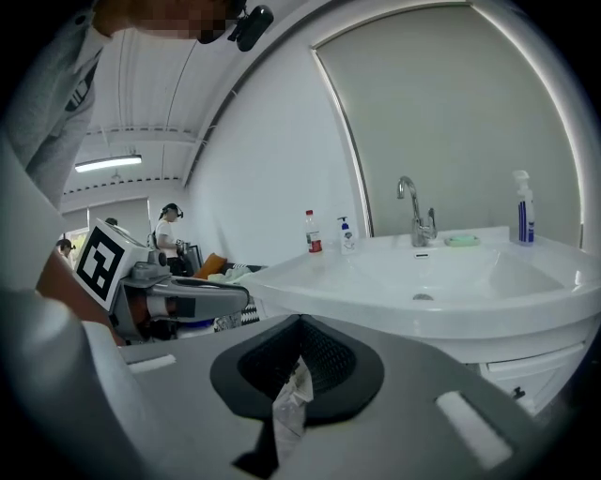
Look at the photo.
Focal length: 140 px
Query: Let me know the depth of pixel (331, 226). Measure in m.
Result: About 0.751 meters
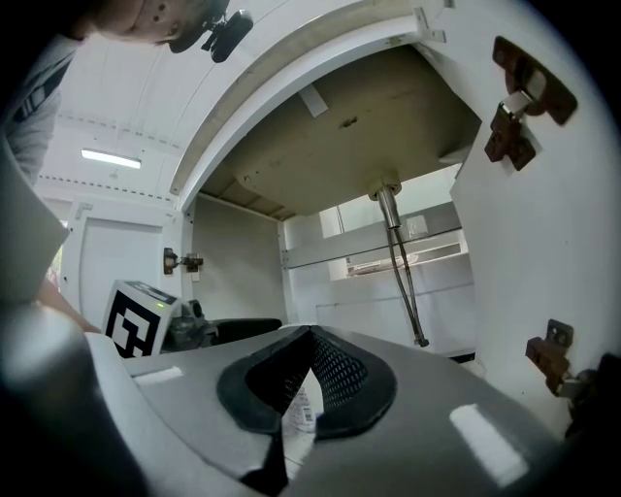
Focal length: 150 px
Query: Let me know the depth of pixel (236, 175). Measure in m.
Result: About 0.253 meters
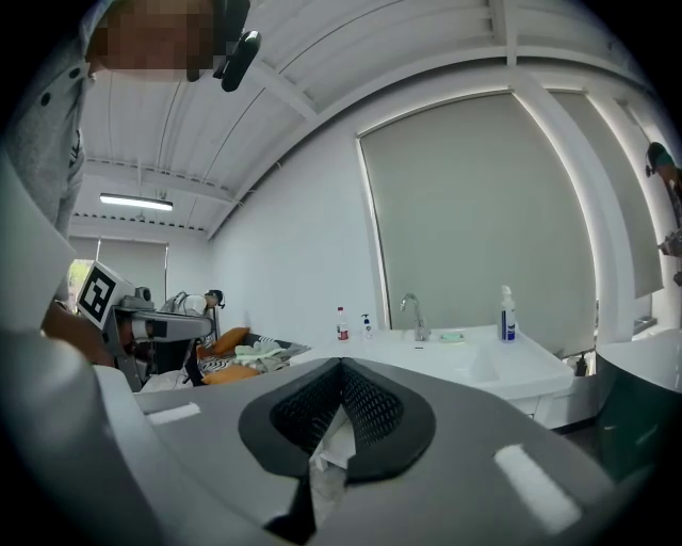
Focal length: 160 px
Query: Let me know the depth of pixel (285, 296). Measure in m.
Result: About 1.502 meters
